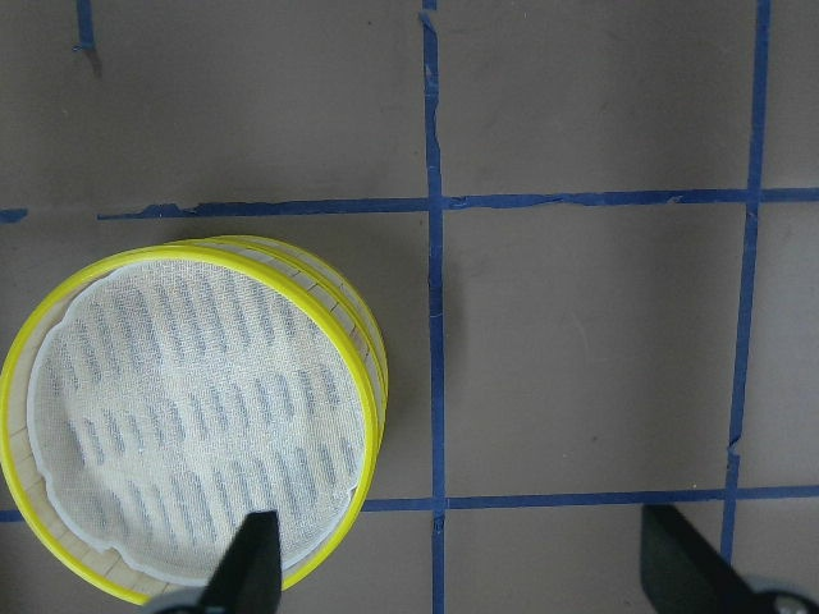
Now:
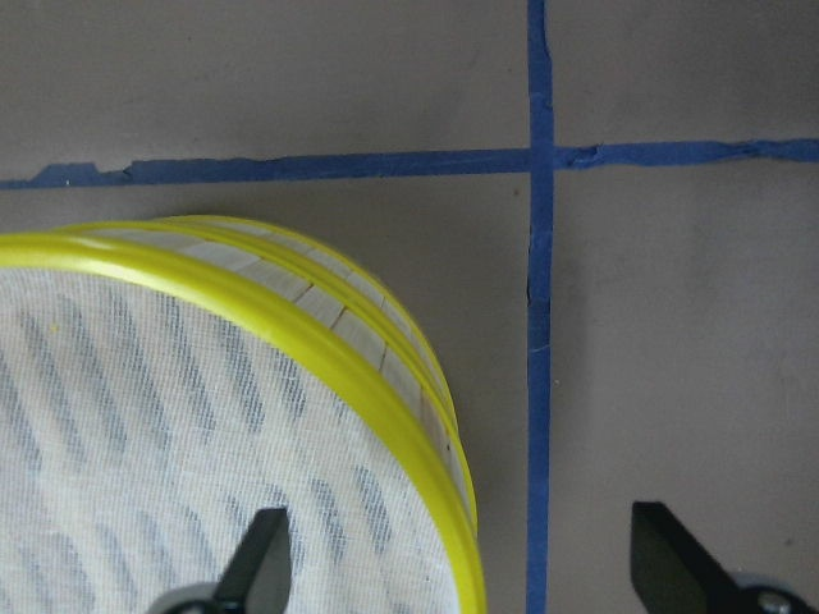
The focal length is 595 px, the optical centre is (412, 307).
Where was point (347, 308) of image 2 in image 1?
[318, 284]
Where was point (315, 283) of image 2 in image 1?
[301, 271]
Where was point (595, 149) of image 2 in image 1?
[465, 198]
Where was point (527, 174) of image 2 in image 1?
[427, 212]
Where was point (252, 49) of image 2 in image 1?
[269, 141]
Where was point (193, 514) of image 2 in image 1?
[238, 388]
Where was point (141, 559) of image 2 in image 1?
[210, 412]
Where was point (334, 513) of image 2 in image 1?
[309, 388]
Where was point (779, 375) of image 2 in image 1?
[581, 332]
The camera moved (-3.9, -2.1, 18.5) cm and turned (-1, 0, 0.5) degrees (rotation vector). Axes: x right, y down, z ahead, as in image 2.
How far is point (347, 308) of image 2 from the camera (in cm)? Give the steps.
Match in image 1: (318, 284)
Lens distortion: small
Corrected for the turn = (318, 284) rotated by (1, 0, -0.5) degrees = (318, 274)
Parallax in y = 274 - 308 = -34 px
Pixels from centre = 274 - 307 = -33 px
Depth = (focal length * move down - pixels from centre * move ahead) / parallax = (595 * (-2.1) - (-33) * 18.5) / (-34) = (-1249.5 - (-610.5)) / (-34) = -639 / (-34) = 18.8 cm
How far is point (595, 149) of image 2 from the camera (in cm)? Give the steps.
Match in image 1: (465, 198)
Lens distortion: small
Corrected for the turn = (465, 198) rotated by (1, 0, -0.5) degrees = (464, 187)
Parallax in x = 464 - 595 = -131 px
Pixels from centre = 464 - 412 = 52 px
Depth = (focal length * move right - pixels from centre * move ahead) / parallax = (595 * (-3.9) - 52 * 18.5) / (-131) = (-2320.5 - 962) / (-131) = -3282.5 / (-131) = 25.1 cm
